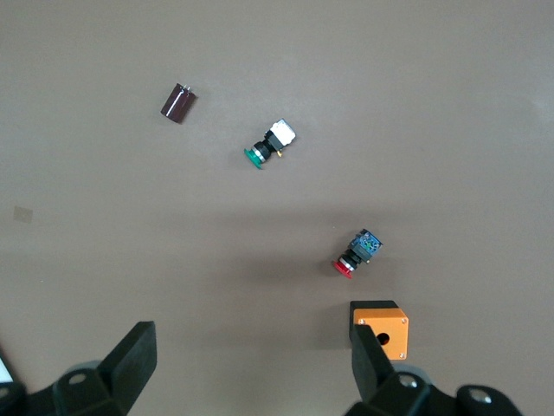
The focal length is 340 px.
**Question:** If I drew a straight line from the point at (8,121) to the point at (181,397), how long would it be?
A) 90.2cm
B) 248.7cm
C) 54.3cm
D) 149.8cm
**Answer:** C)

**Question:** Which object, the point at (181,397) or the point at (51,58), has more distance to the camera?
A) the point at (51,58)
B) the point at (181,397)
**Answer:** B)

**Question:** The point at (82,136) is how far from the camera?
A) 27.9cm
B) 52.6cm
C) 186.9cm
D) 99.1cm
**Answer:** B)

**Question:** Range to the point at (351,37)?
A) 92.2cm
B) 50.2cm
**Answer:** B)

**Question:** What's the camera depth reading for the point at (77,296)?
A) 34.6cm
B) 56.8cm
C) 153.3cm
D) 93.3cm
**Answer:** B)

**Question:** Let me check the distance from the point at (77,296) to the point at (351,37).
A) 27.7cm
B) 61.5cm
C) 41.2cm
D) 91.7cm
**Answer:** B)

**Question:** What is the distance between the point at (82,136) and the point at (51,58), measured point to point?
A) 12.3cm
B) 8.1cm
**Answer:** A)

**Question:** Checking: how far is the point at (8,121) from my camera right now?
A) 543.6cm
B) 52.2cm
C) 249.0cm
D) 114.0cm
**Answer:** B)

